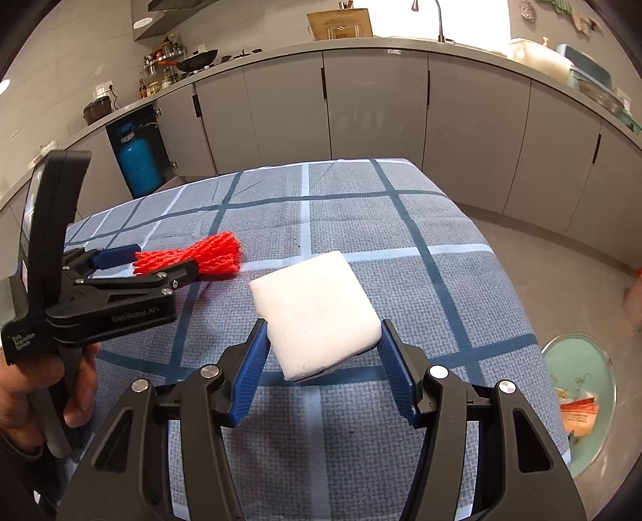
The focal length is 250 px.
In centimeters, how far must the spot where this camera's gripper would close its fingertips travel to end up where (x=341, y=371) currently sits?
3.8

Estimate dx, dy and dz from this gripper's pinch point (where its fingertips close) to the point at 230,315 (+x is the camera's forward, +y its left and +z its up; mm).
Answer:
(54, 73, -4)

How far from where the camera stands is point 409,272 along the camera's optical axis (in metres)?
0.20

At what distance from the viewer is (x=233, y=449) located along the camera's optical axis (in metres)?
0.11

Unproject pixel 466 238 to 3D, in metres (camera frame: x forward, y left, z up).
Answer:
(0.221, -0.148, 0.026)

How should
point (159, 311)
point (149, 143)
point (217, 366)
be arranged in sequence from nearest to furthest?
point (217, 366) < point (159, 311) < point (149, 143)

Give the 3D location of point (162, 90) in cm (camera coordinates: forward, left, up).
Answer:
(108.5, 106.2, 115.8)

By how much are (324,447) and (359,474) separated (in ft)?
0.09

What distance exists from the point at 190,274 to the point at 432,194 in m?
0.28

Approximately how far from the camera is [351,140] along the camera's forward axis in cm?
101.3

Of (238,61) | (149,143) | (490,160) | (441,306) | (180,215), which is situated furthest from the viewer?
(149,143)

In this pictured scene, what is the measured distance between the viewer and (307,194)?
298 mm

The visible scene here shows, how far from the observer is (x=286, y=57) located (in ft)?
2.65

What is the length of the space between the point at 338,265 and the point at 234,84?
1331 mm

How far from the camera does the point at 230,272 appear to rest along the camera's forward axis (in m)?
0.21

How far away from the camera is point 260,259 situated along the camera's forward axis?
0.23 metres

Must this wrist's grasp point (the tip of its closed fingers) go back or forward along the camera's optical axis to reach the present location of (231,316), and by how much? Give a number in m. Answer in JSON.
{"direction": "forward", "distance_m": 0.054}

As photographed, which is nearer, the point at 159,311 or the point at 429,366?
the point at 429,366

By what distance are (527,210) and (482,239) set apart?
1.03m

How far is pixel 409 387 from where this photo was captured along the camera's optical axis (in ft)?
0.23

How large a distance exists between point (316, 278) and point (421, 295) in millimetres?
95

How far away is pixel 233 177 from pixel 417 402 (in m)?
0.38

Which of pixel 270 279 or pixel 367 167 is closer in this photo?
pixel 270 279

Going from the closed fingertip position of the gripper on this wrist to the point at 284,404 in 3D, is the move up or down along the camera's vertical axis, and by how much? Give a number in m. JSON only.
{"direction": "down", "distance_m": 0.050}

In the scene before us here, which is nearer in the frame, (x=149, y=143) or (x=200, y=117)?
(x=200, y=117)

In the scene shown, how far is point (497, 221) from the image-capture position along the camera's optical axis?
96.2cm

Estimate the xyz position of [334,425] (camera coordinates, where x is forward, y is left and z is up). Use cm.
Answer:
(12.2, -0.7, -9.4)
